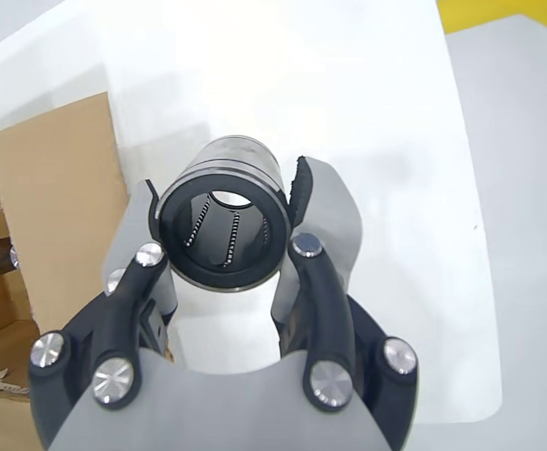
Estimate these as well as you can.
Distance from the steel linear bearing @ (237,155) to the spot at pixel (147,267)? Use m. 0.056 metres
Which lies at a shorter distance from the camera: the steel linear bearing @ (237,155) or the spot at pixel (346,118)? The steel linear bearing @ (237,155)
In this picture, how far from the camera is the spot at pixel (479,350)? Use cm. 31.9 centimetres
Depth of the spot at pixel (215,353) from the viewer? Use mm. 385 millimetres
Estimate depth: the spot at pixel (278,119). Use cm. 29.8 centimetres
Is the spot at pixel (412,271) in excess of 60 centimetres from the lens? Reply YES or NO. NO
